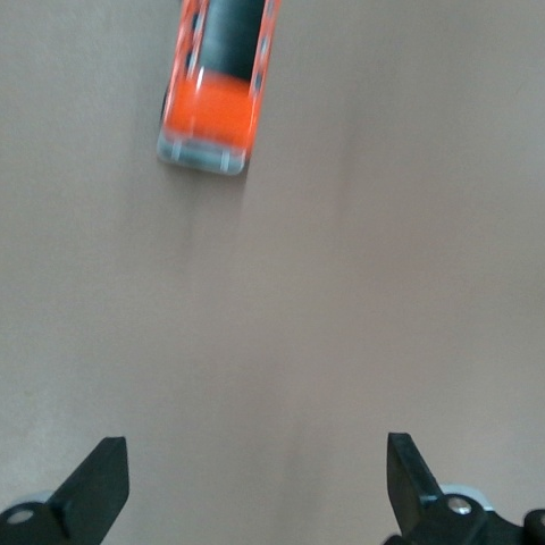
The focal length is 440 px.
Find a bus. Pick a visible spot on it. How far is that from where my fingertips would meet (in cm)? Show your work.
Where the fingertips would meet: pixel (259, 443), depth ≈ 16.4 cm
Bus: pixel (219, 85), depth ≈ 22.3 cm
Ahead = object depth − fingertip depth = 22.3 − 16.4 = 5.9 cm
Right of the fingertips ≈ -2.4 cm
Down from the fingertips ≈ -16.0 cm
Distance = √(ahead² + right² + down²) = √(5.9² + (-2.4)² + (-16.0)²) = 17.2 cm
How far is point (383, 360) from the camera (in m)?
0.317
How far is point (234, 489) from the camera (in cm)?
29.0
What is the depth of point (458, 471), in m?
0.353
